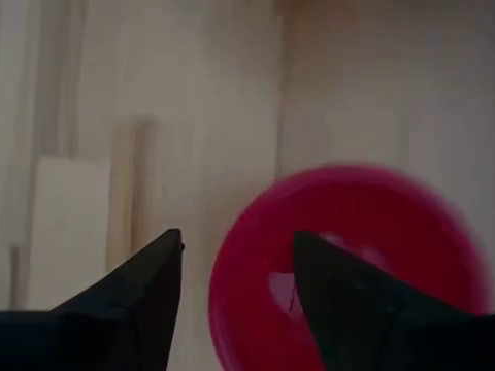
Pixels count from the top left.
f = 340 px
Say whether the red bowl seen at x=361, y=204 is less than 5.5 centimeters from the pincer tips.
No.
